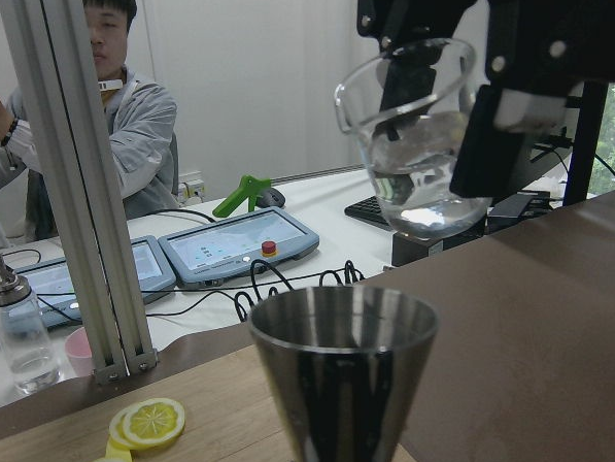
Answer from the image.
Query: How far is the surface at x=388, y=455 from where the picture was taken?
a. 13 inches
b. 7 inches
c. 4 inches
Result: c.
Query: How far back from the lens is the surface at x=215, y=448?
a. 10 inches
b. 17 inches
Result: b.
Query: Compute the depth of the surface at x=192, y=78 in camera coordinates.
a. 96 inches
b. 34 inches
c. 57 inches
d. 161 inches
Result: a.
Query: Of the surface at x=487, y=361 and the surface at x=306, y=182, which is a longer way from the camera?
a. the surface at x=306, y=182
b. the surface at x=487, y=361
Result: a.
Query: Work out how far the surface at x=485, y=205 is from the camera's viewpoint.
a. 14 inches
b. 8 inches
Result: b.
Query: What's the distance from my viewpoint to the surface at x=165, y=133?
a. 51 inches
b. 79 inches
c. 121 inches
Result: a.
